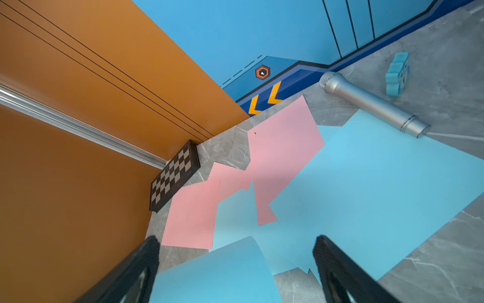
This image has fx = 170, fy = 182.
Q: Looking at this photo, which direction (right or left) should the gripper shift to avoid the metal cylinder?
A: left
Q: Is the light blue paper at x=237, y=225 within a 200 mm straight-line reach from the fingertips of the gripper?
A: No.
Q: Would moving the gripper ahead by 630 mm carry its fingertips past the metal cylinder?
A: Yes.
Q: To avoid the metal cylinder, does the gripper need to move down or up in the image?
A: down
